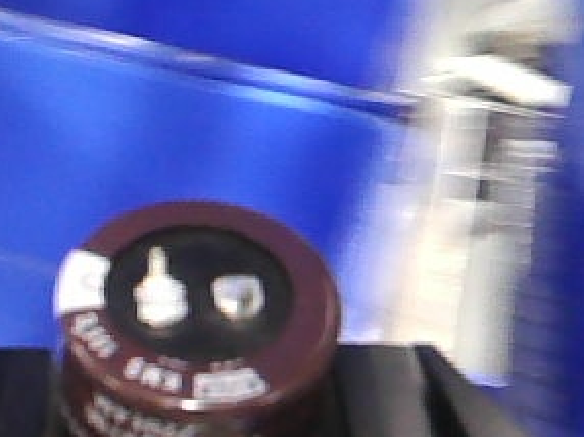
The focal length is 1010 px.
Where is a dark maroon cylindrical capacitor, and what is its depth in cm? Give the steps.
Position in the image: (195, 305)
Endpoints: (64, 409), (315, 409)
Size in the image = 315 - 64 = 251 px
Physical size ~ 2.4 cm
Depth = focal length * physical size / size in the image = 1010 * 2.4 / 251 = 9.7 cm
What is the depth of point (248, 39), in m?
1.08
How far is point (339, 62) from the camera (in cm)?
103.1
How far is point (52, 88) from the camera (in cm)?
61.9
